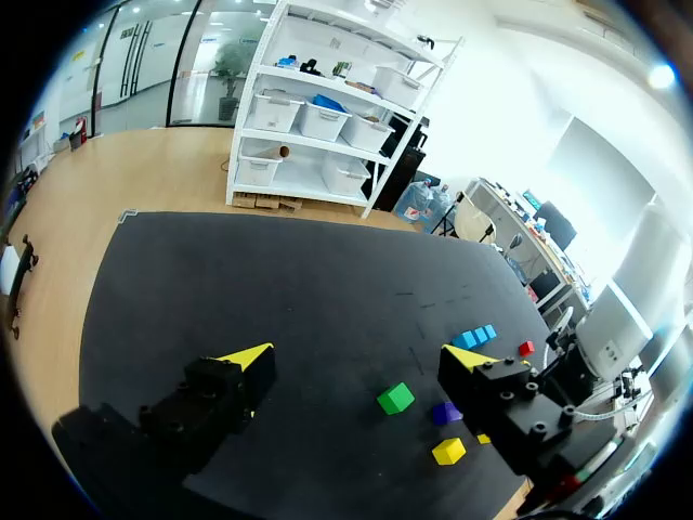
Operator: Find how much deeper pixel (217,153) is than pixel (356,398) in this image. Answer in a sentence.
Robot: Depth difference is 145.5cm.
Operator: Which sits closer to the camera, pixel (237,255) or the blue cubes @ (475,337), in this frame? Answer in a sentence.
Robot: It's pixel (237,255).
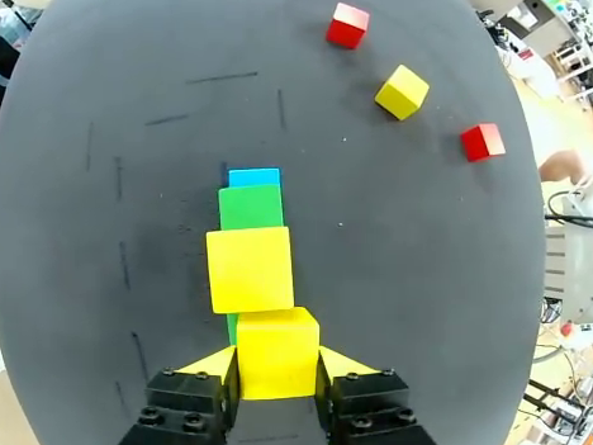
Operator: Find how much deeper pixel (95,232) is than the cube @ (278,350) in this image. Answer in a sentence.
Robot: Depth difference is 7.5cm.
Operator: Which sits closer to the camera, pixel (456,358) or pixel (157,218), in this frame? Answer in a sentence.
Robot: It's pixel (157,218).
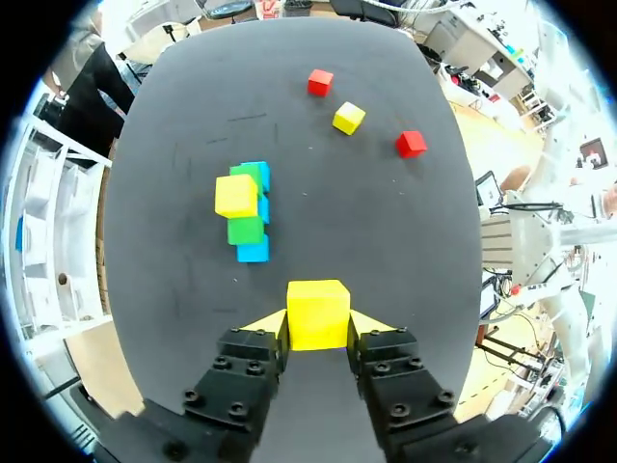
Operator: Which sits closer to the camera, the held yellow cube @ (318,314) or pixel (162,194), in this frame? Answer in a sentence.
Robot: It's the held yellow cube @ (318,314).
